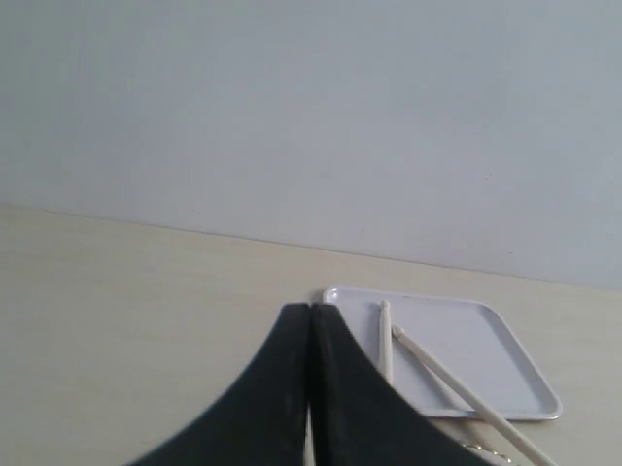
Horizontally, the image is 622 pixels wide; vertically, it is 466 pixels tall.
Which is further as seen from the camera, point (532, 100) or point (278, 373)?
point (532, 100)

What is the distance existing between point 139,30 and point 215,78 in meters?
0.099

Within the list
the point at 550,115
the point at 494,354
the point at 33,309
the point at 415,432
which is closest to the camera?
the point at 415,432

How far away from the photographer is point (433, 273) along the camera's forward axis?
75.1 centimetres

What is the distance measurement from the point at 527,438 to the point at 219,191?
0.474 metres

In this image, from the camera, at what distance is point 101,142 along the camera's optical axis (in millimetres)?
626

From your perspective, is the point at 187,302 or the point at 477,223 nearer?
the point at 187,302

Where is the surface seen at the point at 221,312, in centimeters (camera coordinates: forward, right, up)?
(56.8, -10.4, -11.9)

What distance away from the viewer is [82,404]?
42.9 cm

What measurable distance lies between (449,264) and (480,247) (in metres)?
0.056

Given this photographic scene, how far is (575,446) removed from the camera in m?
0.505

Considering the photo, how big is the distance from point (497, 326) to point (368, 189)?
0.257 metres

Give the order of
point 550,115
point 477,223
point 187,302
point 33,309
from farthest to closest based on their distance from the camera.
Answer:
point 477,223 → point 550,115 → point 187,302 → point 33,309

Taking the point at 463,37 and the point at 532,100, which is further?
the point at 532,100

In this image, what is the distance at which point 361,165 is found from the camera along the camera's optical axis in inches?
26.54

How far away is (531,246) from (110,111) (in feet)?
2.149

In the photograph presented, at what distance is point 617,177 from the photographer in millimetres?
719

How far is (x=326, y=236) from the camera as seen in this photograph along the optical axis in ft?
2.400

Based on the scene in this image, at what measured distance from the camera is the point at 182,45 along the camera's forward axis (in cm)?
57.3

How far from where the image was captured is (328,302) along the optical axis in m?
0.620

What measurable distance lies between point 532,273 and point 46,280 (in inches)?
28.28

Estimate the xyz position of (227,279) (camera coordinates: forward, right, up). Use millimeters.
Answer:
(625, -106, -88)

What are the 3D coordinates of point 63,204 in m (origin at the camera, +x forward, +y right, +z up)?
(0.667, -0.340, 0.010)
